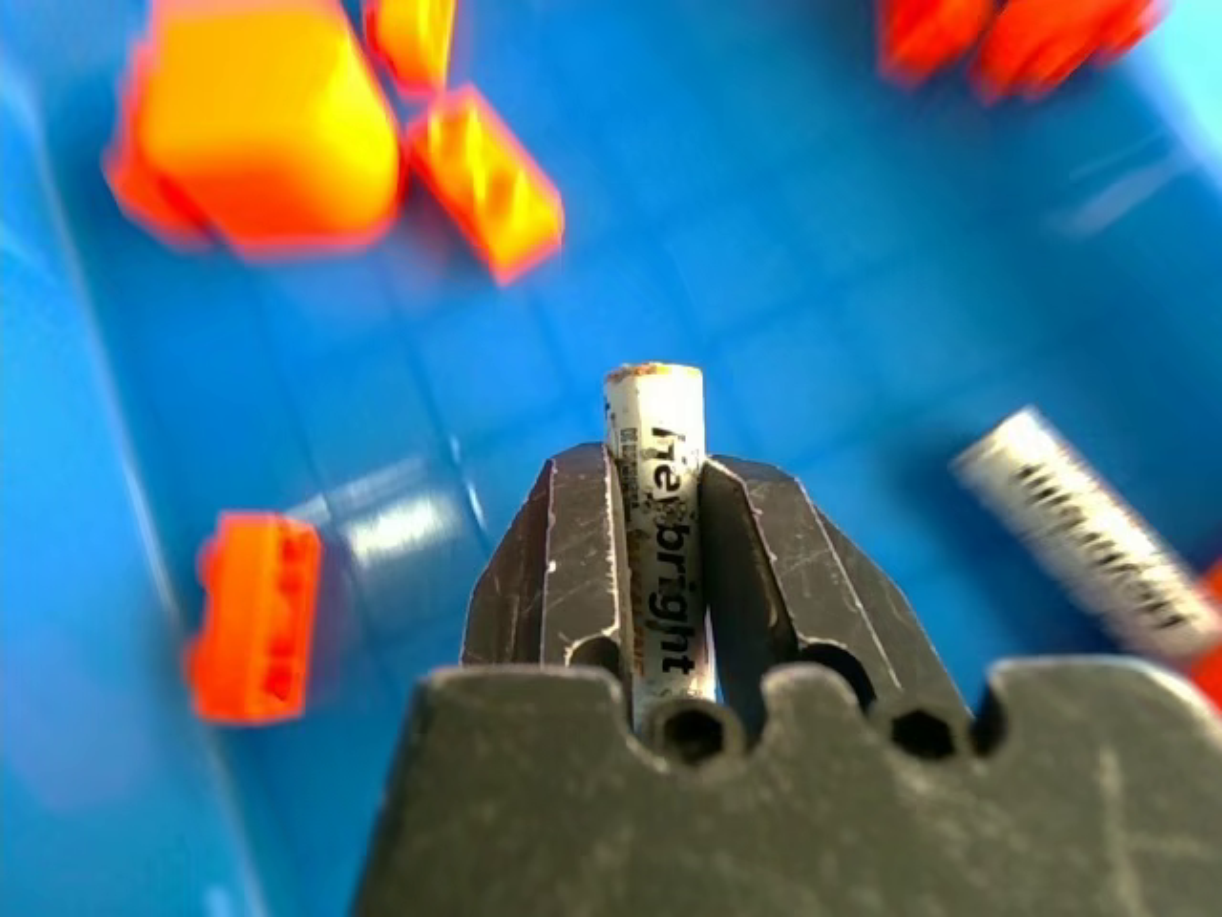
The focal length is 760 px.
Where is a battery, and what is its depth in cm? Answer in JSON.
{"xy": [1024, 472], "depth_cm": 14.5}
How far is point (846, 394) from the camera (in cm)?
16.4
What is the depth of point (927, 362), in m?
0.16
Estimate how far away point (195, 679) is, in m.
0.14
